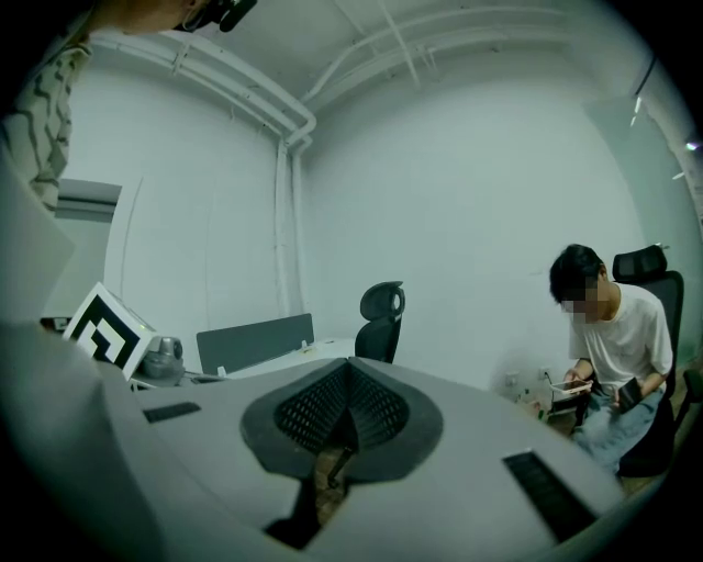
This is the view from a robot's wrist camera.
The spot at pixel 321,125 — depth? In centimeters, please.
160.1
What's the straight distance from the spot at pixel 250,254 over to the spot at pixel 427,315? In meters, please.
1.322
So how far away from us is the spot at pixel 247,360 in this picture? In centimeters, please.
82.1
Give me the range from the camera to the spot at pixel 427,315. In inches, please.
42.1
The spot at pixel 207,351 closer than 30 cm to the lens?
no
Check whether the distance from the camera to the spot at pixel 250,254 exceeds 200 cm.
no
